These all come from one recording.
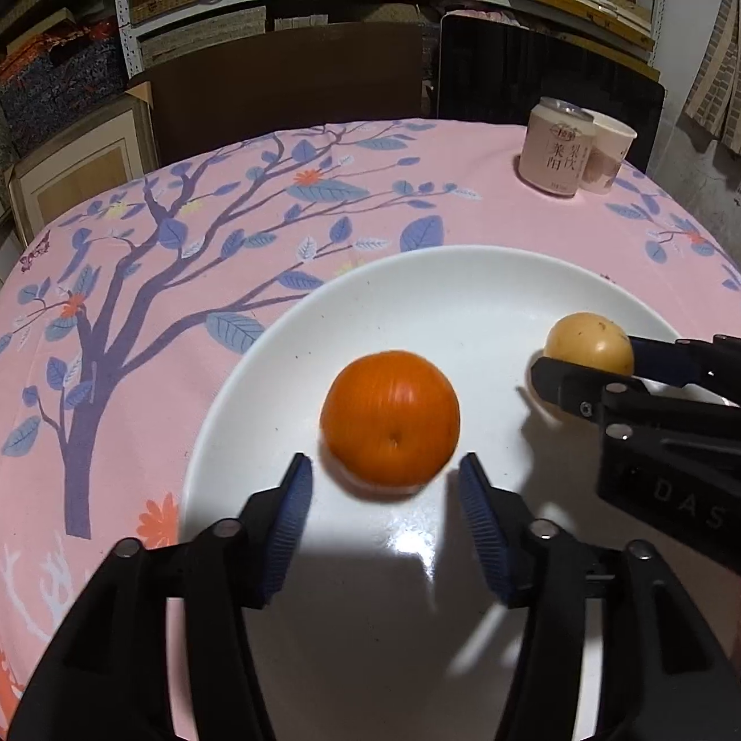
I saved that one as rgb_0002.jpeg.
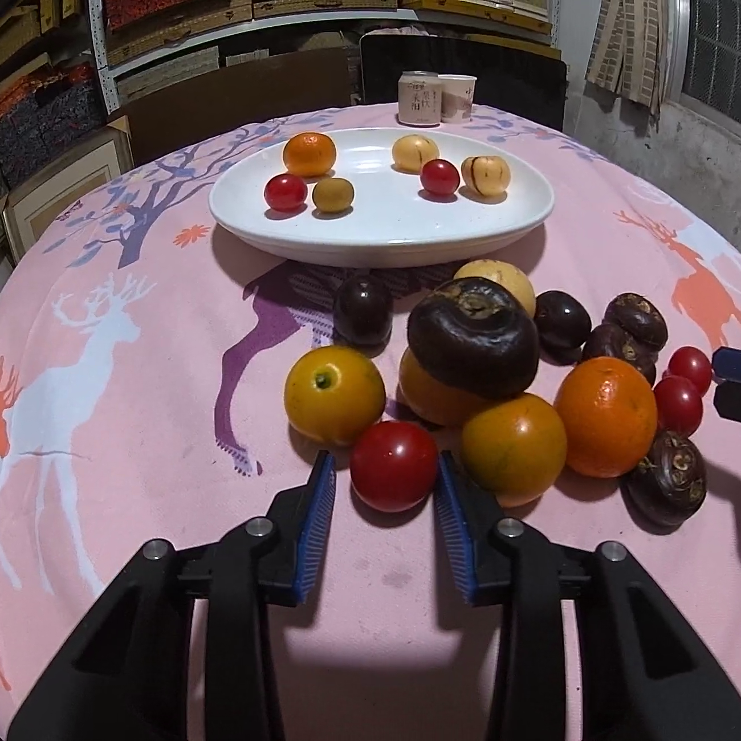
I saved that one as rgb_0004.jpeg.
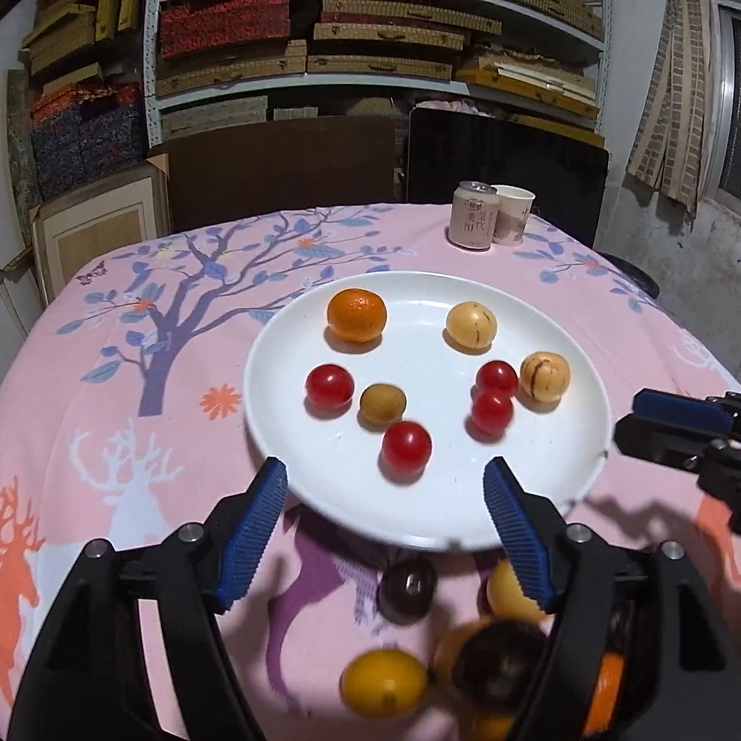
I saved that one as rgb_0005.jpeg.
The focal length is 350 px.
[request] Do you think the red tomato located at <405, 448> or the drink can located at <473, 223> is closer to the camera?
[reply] The red tomato.
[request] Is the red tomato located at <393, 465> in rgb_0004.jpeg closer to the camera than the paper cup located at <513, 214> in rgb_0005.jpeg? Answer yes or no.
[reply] Yes.
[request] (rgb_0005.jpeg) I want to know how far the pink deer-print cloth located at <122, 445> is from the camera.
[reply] Around 20.2 cm.
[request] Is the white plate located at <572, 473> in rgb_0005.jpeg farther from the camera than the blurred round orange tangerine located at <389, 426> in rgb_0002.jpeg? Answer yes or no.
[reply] Yes.
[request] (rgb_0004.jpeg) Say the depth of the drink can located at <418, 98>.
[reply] Around 39.0 cm.
